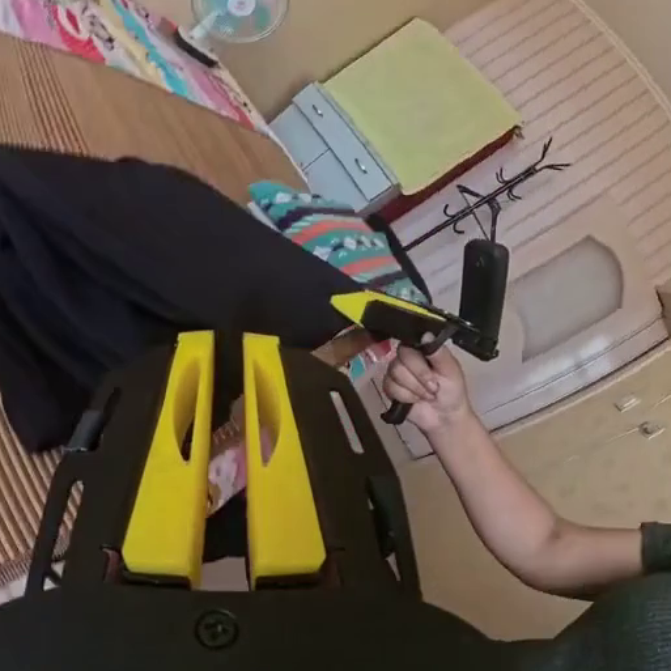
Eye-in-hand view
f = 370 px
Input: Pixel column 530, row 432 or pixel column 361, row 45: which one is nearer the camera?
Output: pixel column 530, row 432
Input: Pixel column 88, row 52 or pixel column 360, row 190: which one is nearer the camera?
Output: pixel column 88, row 52
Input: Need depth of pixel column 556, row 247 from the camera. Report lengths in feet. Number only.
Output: 7.2
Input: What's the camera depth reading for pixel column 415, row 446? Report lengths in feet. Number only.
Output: 7.6
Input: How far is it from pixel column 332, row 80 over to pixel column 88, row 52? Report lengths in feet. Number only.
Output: 6.4
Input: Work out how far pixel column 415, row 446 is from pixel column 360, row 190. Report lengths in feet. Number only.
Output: 5.3
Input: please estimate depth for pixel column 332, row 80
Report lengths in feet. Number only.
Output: 6.9
